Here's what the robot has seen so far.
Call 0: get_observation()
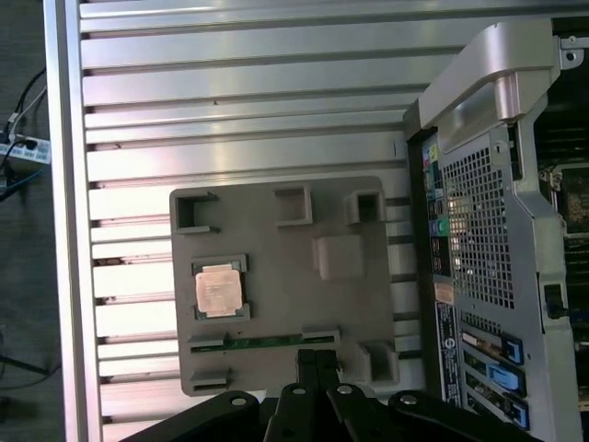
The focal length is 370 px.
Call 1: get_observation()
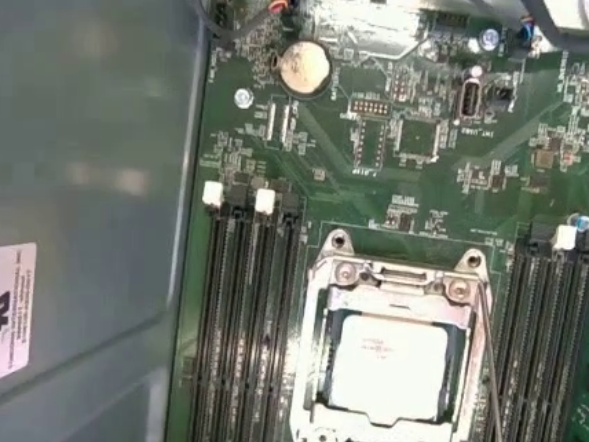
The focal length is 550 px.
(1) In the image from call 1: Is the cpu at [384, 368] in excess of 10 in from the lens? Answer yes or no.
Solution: no
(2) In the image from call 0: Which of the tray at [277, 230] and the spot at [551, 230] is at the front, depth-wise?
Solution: the spot at [551, 230]
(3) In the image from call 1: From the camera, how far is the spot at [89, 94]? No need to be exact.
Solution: approx. 6 in
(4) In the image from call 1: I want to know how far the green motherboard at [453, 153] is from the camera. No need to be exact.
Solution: approx. 9 in
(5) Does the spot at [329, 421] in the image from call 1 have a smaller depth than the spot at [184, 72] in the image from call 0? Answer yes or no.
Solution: yes
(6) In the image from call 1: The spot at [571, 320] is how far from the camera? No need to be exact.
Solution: approx. 8 in
